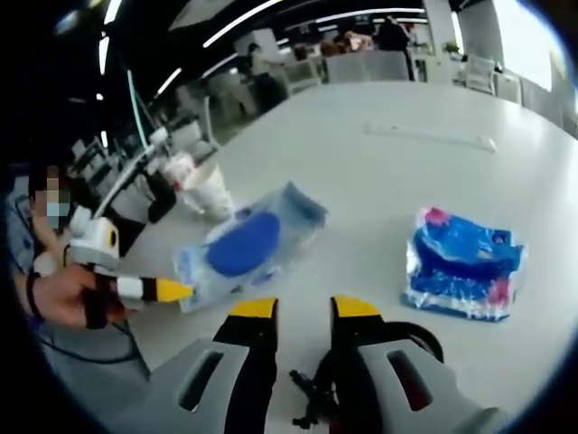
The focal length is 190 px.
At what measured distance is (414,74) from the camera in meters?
1.817

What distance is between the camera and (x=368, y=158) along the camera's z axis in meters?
0.289

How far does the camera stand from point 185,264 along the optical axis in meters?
0.224

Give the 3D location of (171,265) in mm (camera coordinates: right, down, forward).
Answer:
(-213, 90, 265)

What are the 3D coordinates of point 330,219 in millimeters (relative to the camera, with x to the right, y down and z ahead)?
(41, 8, 230)

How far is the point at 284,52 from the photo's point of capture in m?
2.508

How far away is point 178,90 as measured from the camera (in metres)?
3.060

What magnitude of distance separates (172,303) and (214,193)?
0.574 feet

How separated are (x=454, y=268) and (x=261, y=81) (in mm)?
3690

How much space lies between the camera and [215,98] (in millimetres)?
3331

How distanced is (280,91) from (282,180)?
332.2cm

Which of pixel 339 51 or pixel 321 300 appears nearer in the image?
pixel 321 300

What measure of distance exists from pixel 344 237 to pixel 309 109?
20.36 inches

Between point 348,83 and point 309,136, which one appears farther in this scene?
point 348,83

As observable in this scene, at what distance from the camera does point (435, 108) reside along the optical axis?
0.366m

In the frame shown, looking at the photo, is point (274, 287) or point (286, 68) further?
point (286, 68)

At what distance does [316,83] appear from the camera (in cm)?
219.2

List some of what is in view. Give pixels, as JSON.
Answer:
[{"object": "black cable", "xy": [424, 335]}, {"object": "clear packet", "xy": [248, 245]}]
